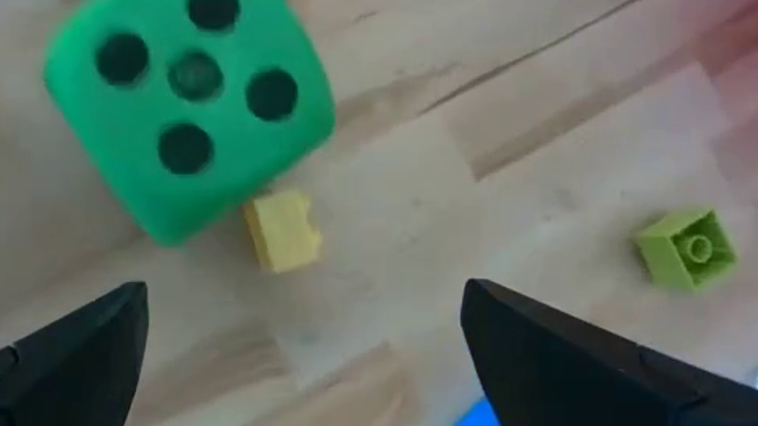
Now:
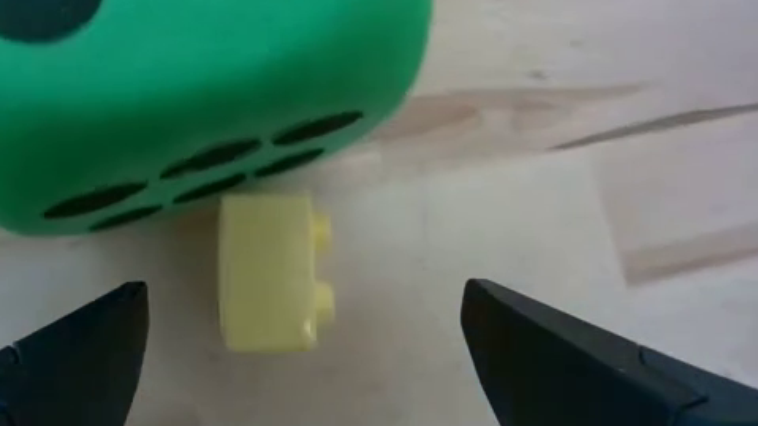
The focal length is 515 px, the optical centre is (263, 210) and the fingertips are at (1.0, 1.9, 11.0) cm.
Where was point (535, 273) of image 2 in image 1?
[425, 187]
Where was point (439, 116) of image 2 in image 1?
[354, 110]
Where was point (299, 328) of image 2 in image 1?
[309, 256]
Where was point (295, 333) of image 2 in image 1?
[307, 258]
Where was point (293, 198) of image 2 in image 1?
[288, 192]
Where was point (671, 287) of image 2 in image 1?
[501, 173]
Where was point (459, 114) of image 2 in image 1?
[364, 108]
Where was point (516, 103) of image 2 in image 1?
[392, 93]
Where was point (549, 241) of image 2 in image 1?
[429, 167]
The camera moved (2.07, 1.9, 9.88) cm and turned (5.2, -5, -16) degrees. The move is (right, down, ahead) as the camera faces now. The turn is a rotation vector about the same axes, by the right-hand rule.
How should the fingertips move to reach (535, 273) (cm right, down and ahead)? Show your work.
Same point in image 1: (425, 187)
Lens distortion: small
Without the rotation = (425, 187) rotated by (-5.2, 5, 16) degrees = (470, 287)
Disparity in x = 470 - 535 = -65 px
Pixels from centre = 470 - 263 = 207 px
Depth = (focal length × move right - pixels from centre × move ahead) / disparity = (515 × 2.07 - 207 × 9.88) / (-65) = (1066.05 - 2045.16) / (-65) = -979.11 / (-65) = 15.1 cm
Right of the camera = (x - centre x) × depth / focal length = (535 - 263) × 15.1 / 515 = 8.0 cm
Down from the camera = (y - centre y) × depth / focal length = (273 - 210) × 15.1 / 515 = 1.8 cm
From the fingertips = (right, down, depth) - fingertips = (8.0, 1.8, 15.1) - (1.0, 1.9, 11.0) = (7.0, -0.1, 4.1) cm
If I closed now, would that point be between the fingertips? no
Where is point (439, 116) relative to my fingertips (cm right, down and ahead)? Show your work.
Same point in image 1: (354, 110)
Lens distortion: small
Without the rotation = (354, 110) rotated by (-5.2, 5, 16) degrees = (417, 191)
Disparity in y = 191 - 116 = 75 px
Pixels from centre = 191 - 210 = -19 px
Depth = (focal length × move down - pixels from centre × move ahead) / disparity = (515 × 1.9 - (-19) × 9.88) / 75 = (978.5 - (-187.72)) / 75 = 1166.22 / 75 = 15.5 cm
Right of the camera = (x - centre x) × depth / focal length = (439 - 263) × 15.5 / 515 = 5.3 cm
Down from the camera = (y - centre y) × depth / focal length = (116 - 210) × 15.5 / 515 = -2.8 cm
From the fingertips = (right, down, depth) - fingertips = (5.3, -2.8, 15.5) - (1.0, 1.9, 11.0) = (4.3, -4.7, 4.5) cm
If I closed now, would that point be between the fingertips? no
